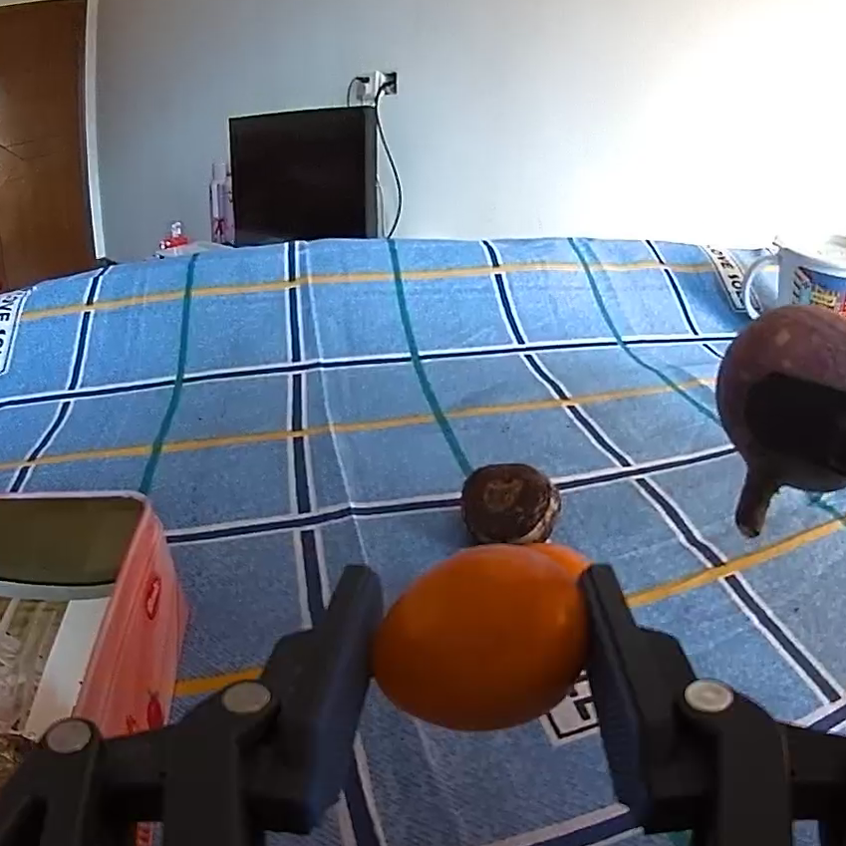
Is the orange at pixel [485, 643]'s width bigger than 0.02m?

yes

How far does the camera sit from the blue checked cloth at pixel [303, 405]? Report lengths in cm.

roughly 34.3cm

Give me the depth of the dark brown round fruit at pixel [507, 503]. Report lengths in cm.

roughly 23.3cm

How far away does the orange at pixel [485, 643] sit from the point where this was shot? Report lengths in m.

roughly 0.093m

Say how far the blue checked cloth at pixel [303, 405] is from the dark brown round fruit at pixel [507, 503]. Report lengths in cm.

roughly 16.3cm

